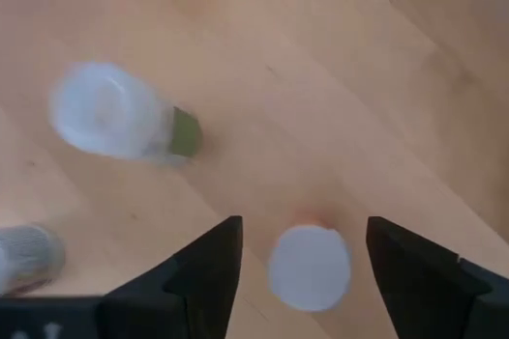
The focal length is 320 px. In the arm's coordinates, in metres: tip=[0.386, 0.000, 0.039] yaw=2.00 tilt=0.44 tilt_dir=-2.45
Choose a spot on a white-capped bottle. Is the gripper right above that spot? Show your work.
White-capped bottle: at (308, 268)
Where the gripper would land: (309, 227)
Error right in the image: about -0.001 m
Error up in the image: about -0.011 m
Image right, in the arm's axes = (cos(yaw), sin(yaw)) = (cos(2.00), sin(2.00)) = (-0.416, 0.909)
Image up, in the arm's axes = (-sin(yaw), cos(yaw)) = (-0.909, -0.416)
Move = error right * image right + error up * image up = -0.001 * (-0.416, 0.909) + (-0.011) * (-0.909, -0.416) = (0.010, 0.004) m
Goal = tip + move = (0.386, 0.000) + (0.010, 0.004) = (0.396, 0.004) m
Length of the move = sqrt(0.010^2 + 0.004^2) = 0.011 m
Lined up (within 0.02 m)? 0.011 < 0.02, so yes
